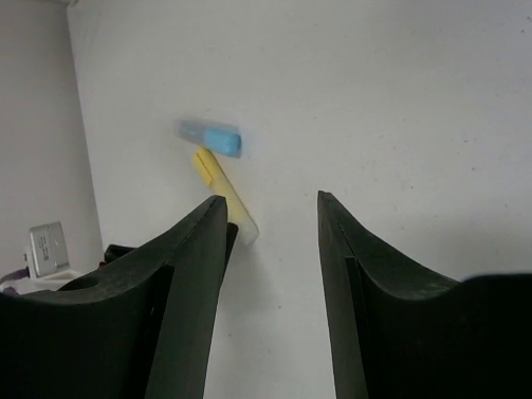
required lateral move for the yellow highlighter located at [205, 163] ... left
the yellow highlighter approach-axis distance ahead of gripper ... 19 centimetres
